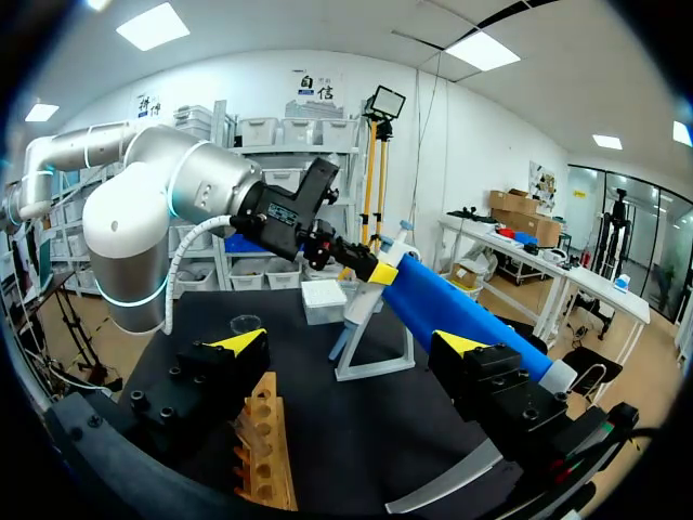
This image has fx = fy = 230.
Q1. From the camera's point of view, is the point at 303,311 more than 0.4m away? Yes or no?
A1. Yes

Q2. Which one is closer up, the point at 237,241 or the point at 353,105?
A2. The point at 237,241

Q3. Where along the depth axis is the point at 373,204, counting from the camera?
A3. Approximately 2.38m

